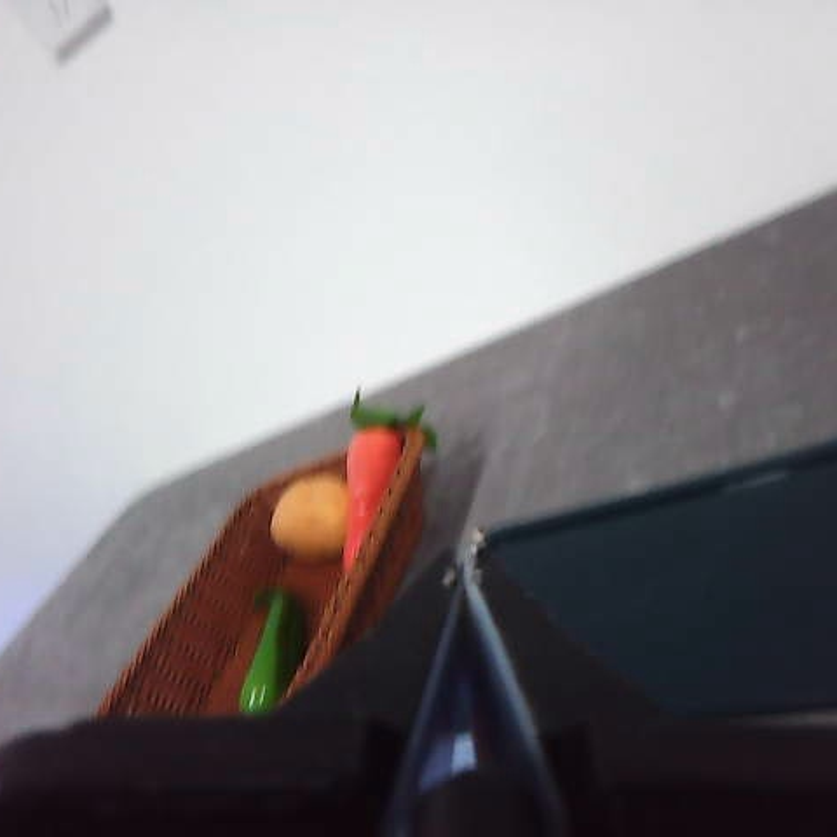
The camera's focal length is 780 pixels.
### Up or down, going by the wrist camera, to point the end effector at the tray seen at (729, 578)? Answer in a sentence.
I'd say down.

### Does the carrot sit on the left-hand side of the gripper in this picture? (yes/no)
yes

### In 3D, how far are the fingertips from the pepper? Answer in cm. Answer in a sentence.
I'd put it at 39.9 cm.

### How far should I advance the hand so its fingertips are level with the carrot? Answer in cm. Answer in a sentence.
That'd be 39.2 cm.

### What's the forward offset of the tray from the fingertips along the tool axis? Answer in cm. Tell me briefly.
Estimated 22.5 cm.

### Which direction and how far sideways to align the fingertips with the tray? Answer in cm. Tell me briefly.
Estimate: 13.5 cm to the right.

